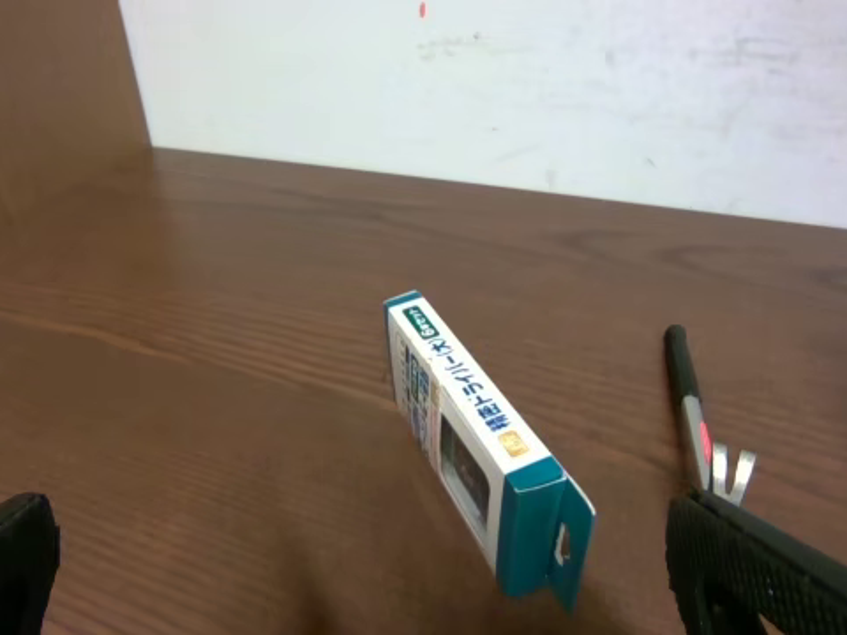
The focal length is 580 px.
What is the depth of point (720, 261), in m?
0.481
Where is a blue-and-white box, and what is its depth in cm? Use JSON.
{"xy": [523, 503], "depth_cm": 20.7}
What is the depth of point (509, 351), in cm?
38.8
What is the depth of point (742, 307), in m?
0.427
